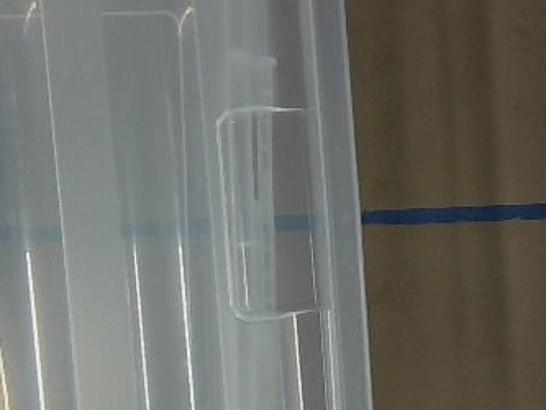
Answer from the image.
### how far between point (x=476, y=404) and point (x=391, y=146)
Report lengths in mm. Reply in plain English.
Taking depth into account, point (x=476, y=404) and point (x=391, y=146) are 176 millimetres apart.

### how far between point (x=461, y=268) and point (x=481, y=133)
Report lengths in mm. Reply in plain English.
Taking depth into account, point (x=461, y=268) and point (x=481, y=133) are 87 millimetres apart.

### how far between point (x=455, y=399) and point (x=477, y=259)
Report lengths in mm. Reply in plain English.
Taking depth into account, point (x=455, y=399) and point (x=477, y=259) are 92 millimetres apart.

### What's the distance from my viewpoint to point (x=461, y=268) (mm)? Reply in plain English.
In this image, the depth of point (x=461, y=268) is roughly 492 millimetres.

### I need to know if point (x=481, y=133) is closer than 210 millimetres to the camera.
No.

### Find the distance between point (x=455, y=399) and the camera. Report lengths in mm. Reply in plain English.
The estimated depth of point (x=455, y=399) from the camera is 493 millimetres.

